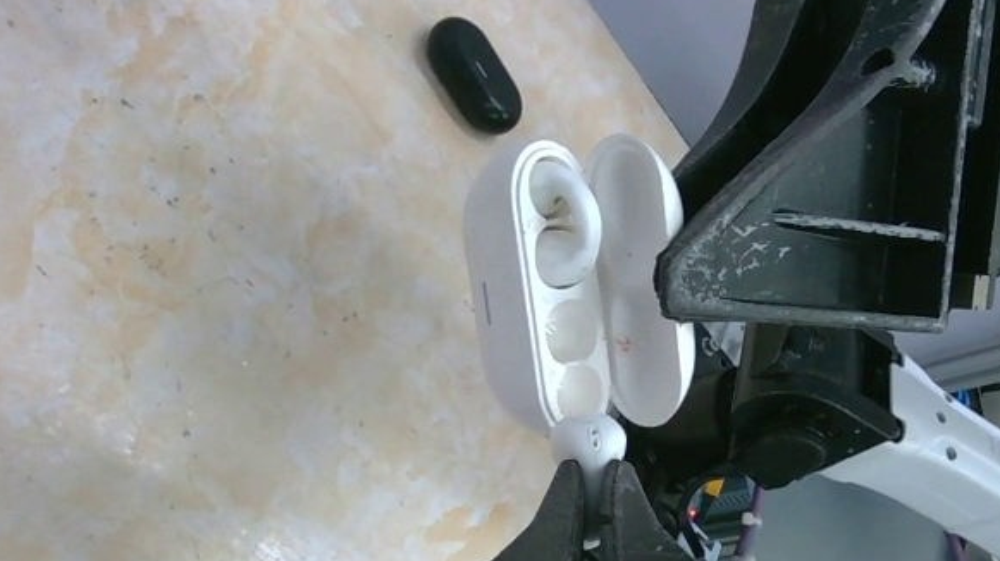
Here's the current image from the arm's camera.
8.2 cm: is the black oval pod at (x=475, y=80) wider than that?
nope
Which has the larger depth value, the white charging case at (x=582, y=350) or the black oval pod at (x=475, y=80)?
the black oval pod
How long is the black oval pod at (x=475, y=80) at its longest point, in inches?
2.6 in
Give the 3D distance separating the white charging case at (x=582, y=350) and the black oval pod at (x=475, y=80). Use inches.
11.6 in
